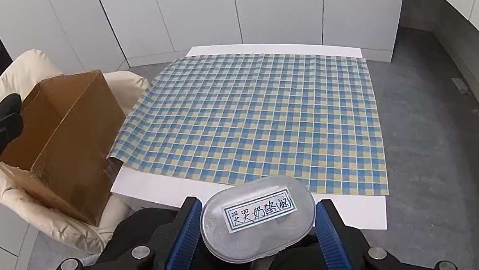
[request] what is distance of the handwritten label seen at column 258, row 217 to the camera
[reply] Looks like 12.2 cm.
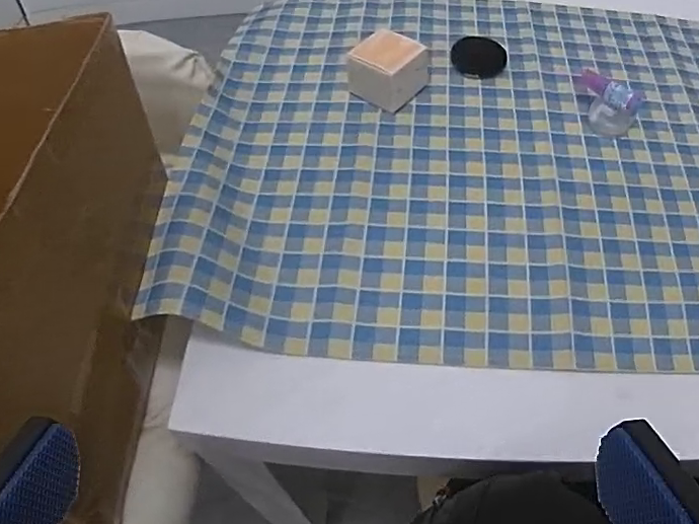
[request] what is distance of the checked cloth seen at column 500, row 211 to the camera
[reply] Looks like 47.8 cm.
